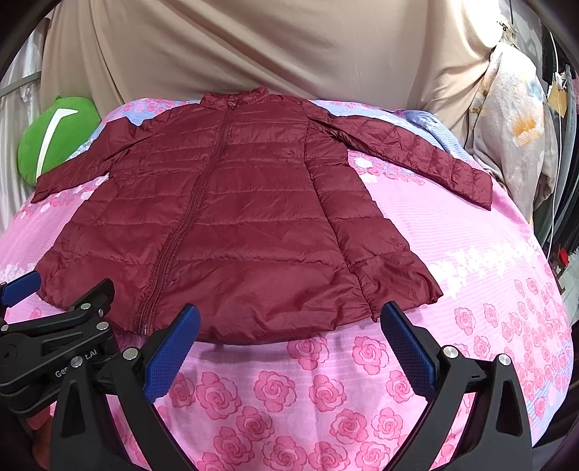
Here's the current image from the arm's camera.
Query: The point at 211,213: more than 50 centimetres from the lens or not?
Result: No.
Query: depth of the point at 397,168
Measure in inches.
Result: Its depth is about 16.1 inches.
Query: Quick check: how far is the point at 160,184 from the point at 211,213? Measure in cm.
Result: Approximately 12.1 centimetres.
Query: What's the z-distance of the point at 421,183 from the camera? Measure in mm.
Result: Its depth is about 394 millimetres.
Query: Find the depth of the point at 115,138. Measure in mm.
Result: Somewhere near 358 millimetres.
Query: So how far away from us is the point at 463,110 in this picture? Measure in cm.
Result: Maybe 44.9 centimetres.
